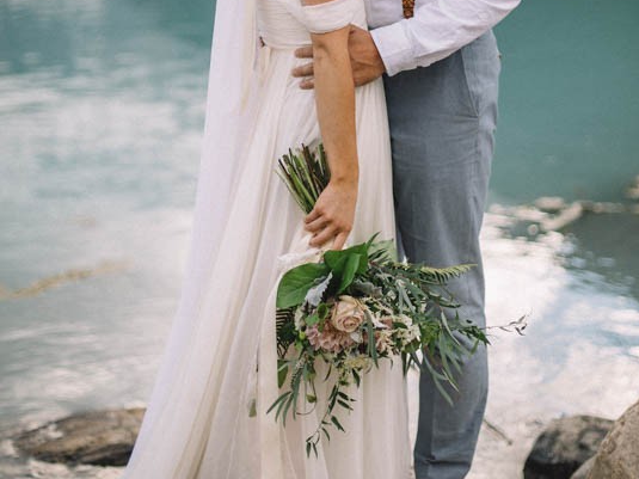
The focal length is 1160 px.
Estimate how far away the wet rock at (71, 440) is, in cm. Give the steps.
Opposite edges: (13, 442), (137, 436)
Actual span ≈ 35.8 cm
Span in the image = √((137 − 13)² + (442 − 436)²) = 124 px
Depth = focal length × actual span ÷ span in the image = 1160 × 35.8 ÷ 124 = 334.9 cm
